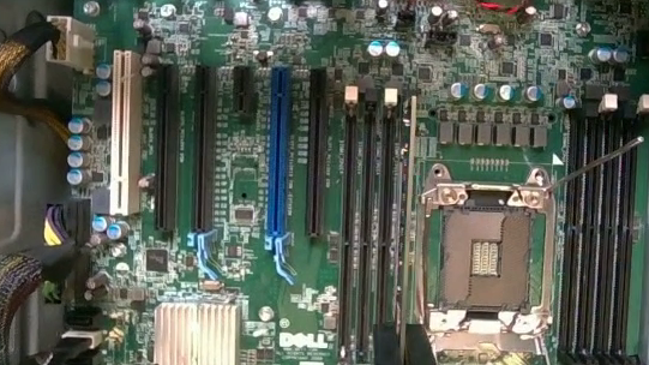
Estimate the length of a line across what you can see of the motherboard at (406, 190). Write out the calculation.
Actual size ≈ 30.9 cm
Endpoints: (89, 200), (645, 183)
Size in pixels = √((645 − 89)² + (200 − 183)²) = 556 px
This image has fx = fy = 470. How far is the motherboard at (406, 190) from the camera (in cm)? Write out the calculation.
Depth = focal length × actual size / size in pixels = 470 × 30.9 / 556 = 26.1 cm
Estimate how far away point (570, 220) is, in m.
0.259
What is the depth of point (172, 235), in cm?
26.1
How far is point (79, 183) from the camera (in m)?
0.251
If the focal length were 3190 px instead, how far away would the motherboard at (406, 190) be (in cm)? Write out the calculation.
Depth = focal length × actual size / size in pixels = 3190 × 30.9 / 556 = 177.3 cm
